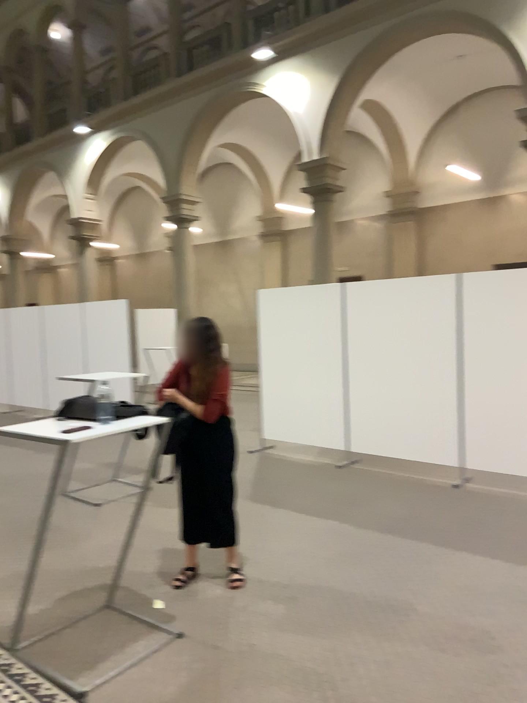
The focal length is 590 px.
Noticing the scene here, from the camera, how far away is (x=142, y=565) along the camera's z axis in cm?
373

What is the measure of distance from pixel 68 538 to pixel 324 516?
1.89m

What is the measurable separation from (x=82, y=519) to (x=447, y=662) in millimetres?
2972

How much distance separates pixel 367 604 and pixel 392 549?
774 mm

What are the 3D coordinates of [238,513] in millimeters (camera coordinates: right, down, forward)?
(-186, 1339, 4625)

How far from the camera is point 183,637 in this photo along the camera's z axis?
9.45ft

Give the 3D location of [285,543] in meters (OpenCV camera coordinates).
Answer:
(0.16, 1.37, 4.01)

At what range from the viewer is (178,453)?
337 centimetres

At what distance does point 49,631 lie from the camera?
2.96 m

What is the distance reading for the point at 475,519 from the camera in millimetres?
4383

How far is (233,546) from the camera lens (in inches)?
139

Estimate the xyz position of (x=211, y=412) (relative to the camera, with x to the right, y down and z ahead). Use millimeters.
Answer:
(-288, 385, 3312)

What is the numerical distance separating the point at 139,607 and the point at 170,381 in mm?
1245

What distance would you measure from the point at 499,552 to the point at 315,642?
1.63 meters

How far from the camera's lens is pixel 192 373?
11.1 feet

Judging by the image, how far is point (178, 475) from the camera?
347 cm

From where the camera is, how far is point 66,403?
3.02m
